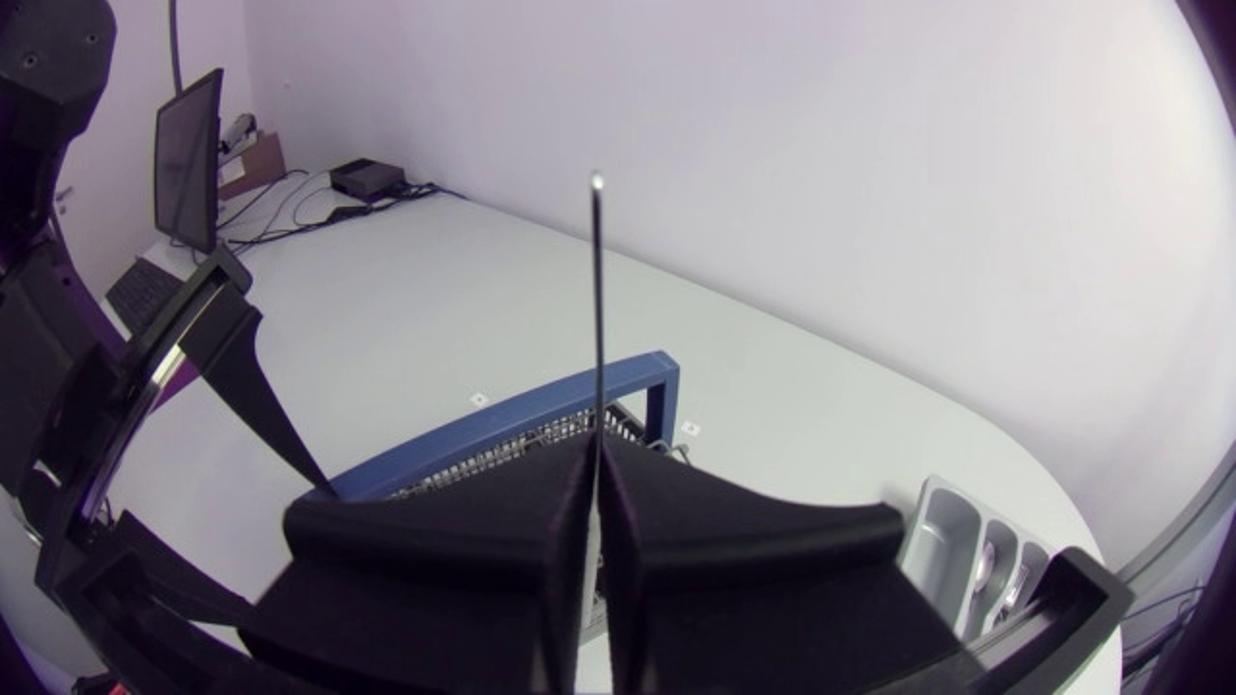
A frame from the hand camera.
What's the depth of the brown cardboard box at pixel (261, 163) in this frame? 157.3 centimeters
